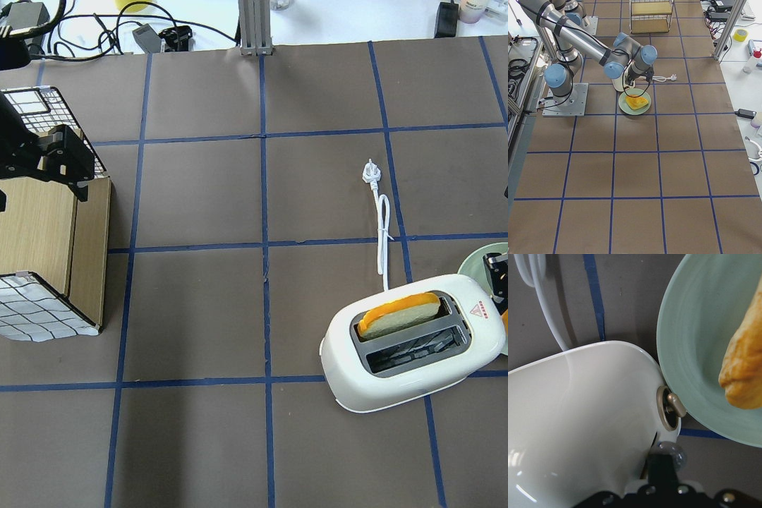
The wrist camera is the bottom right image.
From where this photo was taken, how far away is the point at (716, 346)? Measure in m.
0.212m.
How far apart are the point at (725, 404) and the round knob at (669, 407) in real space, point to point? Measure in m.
0.064m.
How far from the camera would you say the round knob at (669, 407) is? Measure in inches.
8.1in.
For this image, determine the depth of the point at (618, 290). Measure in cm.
21.7cm.
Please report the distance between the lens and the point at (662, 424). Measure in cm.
19.4cm.
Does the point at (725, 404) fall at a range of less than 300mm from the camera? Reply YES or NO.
YES.
